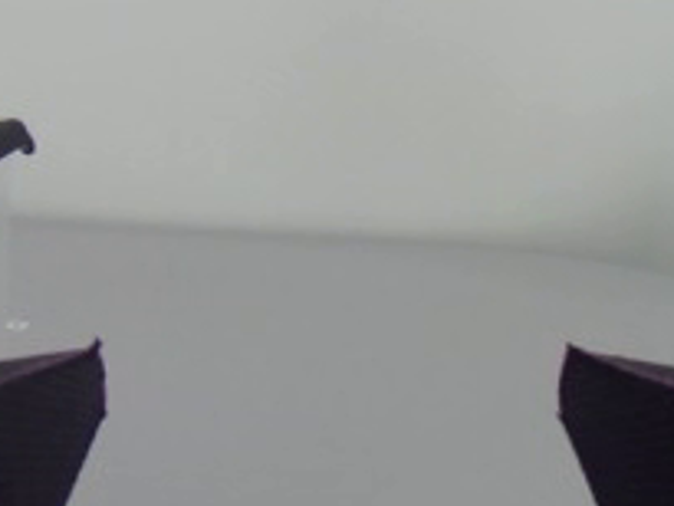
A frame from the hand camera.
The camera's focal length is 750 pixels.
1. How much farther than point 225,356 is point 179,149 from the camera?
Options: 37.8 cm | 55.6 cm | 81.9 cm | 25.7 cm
25.7 cm
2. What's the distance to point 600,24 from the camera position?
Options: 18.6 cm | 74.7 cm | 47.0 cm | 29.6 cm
74.7 cm
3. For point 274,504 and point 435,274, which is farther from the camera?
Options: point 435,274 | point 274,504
point 435,274
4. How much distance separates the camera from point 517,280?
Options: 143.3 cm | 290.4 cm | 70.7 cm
70.7 cm
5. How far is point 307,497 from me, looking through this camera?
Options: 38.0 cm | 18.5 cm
38.0 cm
